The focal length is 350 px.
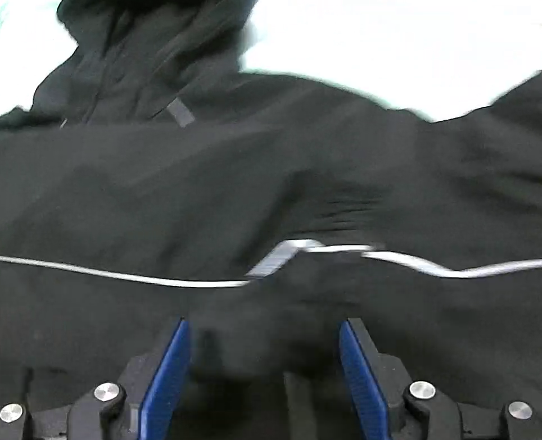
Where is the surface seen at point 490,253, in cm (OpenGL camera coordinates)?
(12.4, -1.7, -16.7)

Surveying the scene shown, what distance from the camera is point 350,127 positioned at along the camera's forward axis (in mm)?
240

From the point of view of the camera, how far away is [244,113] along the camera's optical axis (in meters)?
0.266

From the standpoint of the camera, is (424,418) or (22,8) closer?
(424,418)

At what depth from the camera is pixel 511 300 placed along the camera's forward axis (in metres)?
0.150

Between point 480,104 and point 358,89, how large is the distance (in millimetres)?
121

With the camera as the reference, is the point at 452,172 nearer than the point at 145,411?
No

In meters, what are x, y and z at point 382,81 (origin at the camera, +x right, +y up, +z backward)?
(0.104, 0.131, -0.296)

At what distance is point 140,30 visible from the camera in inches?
14.43

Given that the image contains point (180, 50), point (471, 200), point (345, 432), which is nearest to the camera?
point (345, 432)

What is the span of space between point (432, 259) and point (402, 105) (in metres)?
0.158

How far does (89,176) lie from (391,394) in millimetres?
205

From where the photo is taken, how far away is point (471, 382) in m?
0.132

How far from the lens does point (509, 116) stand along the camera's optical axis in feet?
0.641

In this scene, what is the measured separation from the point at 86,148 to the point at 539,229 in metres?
0.296

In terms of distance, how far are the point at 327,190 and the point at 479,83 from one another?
0.237 metres

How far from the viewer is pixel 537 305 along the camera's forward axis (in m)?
0.143

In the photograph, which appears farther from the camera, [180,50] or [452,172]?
[180,50]

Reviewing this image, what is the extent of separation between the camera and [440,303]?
6.28 inches

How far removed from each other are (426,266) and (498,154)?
9.4 centimetres

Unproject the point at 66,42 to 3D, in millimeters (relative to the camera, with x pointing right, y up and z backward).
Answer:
(-332, 295, -441)

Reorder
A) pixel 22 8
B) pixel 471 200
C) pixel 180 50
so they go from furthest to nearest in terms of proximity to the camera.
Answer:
pixel 22 8, pixel 180 50, pixel 471 200

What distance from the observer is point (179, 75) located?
0.979 feet
